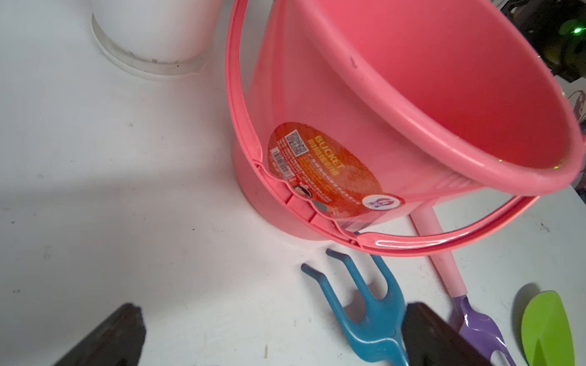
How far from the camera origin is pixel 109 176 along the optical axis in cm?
21.6

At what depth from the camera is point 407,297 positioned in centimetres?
29.9

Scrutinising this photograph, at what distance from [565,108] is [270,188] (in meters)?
0.189

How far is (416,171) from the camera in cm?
13.8

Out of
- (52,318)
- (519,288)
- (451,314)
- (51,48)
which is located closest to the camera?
(52,318)

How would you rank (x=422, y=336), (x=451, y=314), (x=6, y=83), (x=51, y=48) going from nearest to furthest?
1. (x=422, y=336)
2. (x=6, y=83)
3. (x=51, y=48)
4. (x=451, y=314)

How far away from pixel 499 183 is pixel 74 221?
0.829 ft

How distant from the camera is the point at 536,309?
36.4 cm

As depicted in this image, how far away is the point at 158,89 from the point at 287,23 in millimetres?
188

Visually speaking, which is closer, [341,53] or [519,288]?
[341,53]

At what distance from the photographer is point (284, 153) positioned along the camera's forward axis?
17.9 cm

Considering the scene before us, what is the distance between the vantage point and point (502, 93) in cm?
22.1

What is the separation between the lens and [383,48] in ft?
0.893

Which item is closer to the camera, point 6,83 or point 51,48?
point 6,83

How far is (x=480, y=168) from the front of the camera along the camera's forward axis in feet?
0.377

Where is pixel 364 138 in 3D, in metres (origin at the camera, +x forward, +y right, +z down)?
(0.134, 0.033, -0.020)

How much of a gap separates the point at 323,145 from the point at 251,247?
12.9cm

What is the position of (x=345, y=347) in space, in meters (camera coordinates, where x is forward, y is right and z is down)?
(0.250, 0.042, 0.126)

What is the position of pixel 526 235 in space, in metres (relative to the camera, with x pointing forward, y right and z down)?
(0.440, 0.336, 0.068)

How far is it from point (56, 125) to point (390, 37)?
303 millimetres

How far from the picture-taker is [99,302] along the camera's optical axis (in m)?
0.185

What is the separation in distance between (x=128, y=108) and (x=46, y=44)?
0.304 feet

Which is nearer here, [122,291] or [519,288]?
[122,291]
